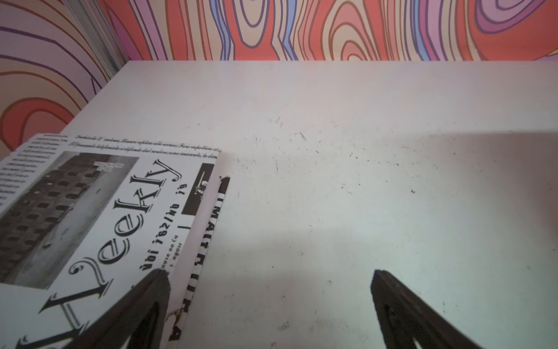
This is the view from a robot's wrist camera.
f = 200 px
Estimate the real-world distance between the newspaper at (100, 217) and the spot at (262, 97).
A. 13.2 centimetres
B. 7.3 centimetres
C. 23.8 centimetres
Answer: C. 23.8 centimetres
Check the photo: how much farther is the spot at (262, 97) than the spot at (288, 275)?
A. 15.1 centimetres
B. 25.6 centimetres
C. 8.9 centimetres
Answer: A. 15.1 centimetres
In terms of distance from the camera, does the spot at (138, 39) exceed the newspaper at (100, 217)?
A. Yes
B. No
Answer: A. Yes
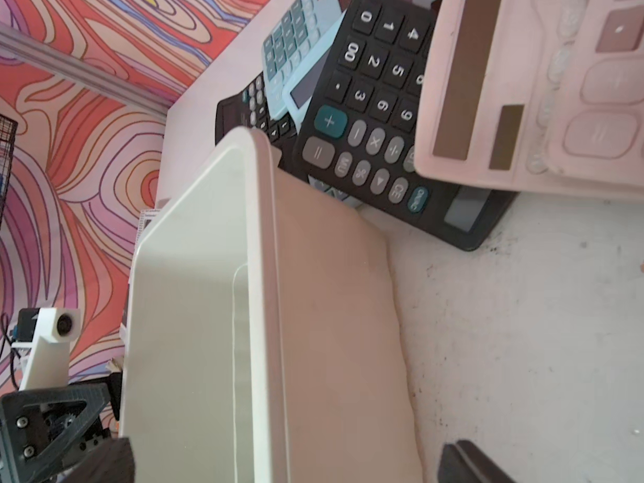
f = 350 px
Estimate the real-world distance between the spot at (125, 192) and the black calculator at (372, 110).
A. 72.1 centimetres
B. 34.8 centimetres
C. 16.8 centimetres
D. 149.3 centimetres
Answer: A. 72.1 centimetres
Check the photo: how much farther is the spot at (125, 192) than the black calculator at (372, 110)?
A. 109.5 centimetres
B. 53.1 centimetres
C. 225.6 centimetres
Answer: B. 53.1 centimetres
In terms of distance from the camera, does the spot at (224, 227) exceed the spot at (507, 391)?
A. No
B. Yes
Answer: B. Yes
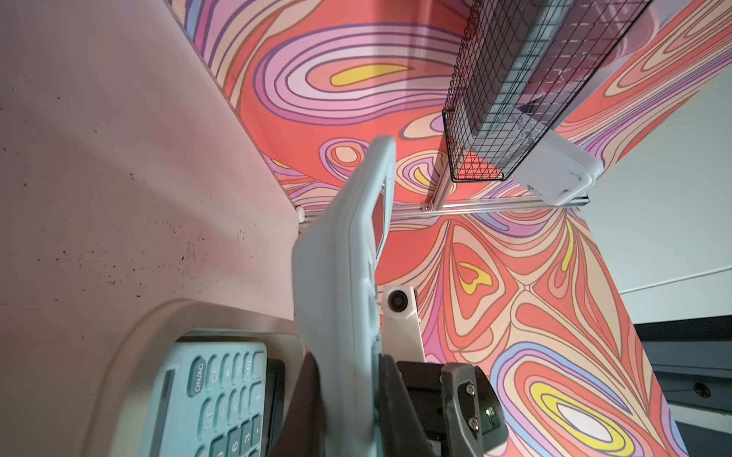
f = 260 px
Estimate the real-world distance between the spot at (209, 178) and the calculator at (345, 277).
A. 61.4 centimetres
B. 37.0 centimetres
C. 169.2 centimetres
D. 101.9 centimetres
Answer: B. 37.0 centimetres
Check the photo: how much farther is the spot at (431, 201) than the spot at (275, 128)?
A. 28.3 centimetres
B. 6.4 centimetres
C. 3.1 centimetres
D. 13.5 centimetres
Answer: A. 28.3 centimetres
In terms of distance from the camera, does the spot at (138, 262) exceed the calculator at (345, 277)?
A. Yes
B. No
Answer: A. Yes
